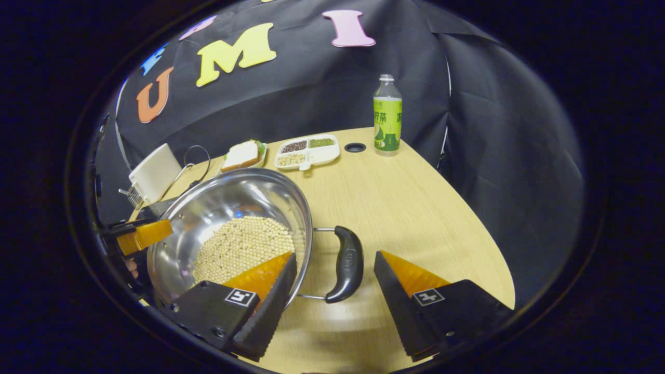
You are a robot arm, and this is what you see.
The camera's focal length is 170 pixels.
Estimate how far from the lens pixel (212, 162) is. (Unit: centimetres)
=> 49.0 centimetres
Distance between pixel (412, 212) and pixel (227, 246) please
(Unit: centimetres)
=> 28.4 centimetres
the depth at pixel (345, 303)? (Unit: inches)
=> 5.6 inches
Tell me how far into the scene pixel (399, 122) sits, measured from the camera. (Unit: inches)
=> 11.9 inches
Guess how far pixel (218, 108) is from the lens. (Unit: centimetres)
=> 48.4 centimetres
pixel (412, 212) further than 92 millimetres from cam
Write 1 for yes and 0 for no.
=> 1
